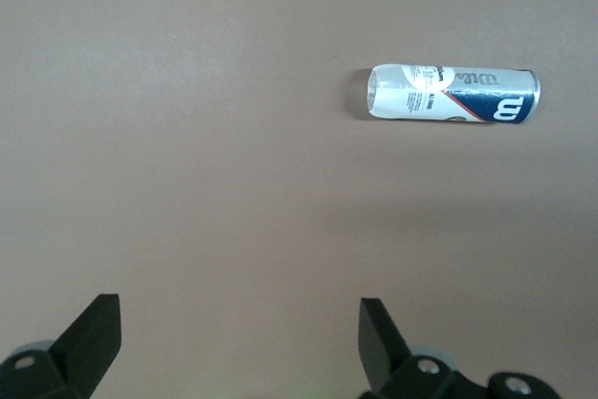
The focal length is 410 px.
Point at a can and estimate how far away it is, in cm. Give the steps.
Location: (407, 92)
Edge pixels: (367, 90), (538, 97)
Span in the image = √((538 − 367)² + (97 − 90)²) = 171 px
Physical span ≈ 22.1 cm
Depth = focal length × physical span ÷ span in the image = 410 × 22.1 ÷ 171 = 53.0 cm
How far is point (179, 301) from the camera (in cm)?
68.3
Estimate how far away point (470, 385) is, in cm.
10.6
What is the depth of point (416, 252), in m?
0.648
